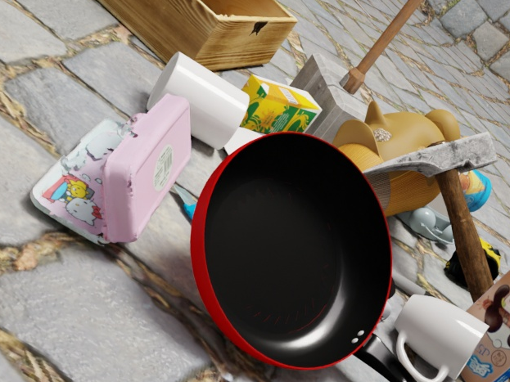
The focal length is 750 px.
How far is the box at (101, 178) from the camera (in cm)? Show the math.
Edge pixels: (174, 95), (80, 235)
Physical size ≈ 15.3 cm
Apparent size = √((174 − 80)² + (235 − 95)²) = 169 px
Distance from the camera = focal length × physical size / apparent size = 750 × 15.3 / 169 = 67.9 cm
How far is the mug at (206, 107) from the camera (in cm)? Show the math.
Edge pixels: (158, 77), (239, 127)
Physical size ≈ 11.0 cm
Apparent size = √((239 − 158)² + (127 − 77)²) = 95 px
Distance from the camera = focal length × physical size / apparent size = 750 × 11.0 / 95 = 86.8 cm
